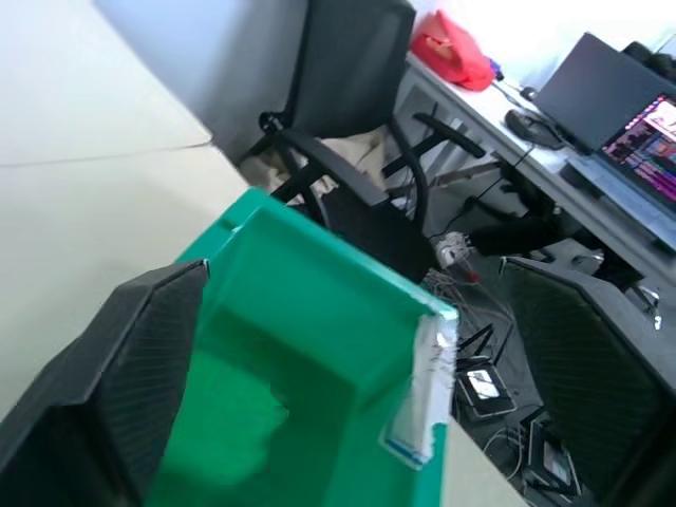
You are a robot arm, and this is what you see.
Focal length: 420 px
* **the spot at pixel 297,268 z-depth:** 26.2 centimeters
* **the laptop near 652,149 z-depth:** 113.3 centimeters
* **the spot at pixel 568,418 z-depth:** 7.4 centimeters
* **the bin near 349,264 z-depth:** 25.2 centimeters
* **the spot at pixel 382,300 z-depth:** 25.9 centimeters
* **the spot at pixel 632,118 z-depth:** 114.9 centimeters
